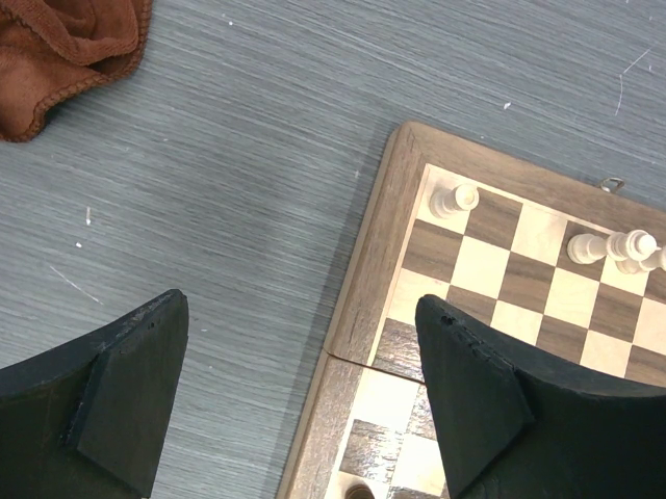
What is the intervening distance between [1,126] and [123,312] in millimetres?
125

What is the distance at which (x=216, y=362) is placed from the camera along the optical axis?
262mm

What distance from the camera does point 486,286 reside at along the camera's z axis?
0.267 meters

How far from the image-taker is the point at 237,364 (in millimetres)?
264

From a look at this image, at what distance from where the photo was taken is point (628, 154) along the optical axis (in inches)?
12.49

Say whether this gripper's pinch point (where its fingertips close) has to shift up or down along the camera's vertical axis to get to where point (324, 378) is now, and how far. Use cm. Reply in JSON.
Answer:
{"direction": "down", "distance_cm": 5.3}

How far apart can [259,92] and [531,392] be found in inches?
9.70

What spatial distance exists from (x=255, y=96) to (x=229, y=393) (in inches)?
7.11

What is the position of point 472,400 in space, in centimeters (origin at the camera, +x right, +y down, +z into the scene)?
(3.0, 3.3, 9.9)

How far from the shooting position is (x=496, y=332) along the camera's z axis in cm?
10.8

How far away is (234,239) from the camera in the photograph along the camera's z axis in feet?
0.878

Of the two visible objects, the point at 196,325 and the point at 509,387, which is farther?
the point at 196,325

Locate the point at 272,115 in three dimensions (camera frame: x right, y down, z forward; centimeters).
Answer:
(-3.8, -8.2, 27.5)

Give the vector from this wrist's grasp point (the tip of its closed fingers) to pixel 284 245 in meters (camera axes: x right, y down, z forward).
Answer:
(-0.019, -0.021, 0.124)

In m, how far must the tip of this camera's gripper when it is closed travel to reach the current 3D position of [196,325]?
0.135

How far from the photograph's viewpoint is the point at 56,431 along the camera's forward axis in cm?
7.0

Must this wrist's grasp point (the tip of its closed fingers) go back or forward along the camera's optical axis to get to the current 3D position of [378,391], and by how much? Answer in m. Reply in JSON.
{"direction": "forward", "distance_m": 0.103}

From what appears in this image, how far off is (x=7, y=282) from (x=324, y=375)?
0.614ft

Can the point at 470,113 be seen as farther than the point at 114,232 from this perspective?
Yes

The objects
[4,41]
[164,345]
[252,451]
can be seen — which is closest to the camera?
[164,345]

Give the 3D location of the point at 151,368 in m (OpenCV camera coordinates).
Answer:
(-0.047, 0.031, 0.112)

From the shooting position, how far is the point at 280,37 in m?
0.279

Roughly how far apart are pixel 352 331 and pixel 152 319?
151 millimetres

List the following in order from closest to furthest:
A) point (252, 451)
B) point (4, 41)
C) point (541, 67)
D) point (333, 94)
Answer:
point (4, 41) → point (252, 451) → point (333, 94) → point (541, 67)

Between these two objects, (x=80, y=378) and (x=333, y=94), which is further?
(x=333, y=94)

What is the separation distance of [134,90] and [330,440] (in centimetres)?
23.2

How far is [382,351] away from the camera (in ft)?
0.831
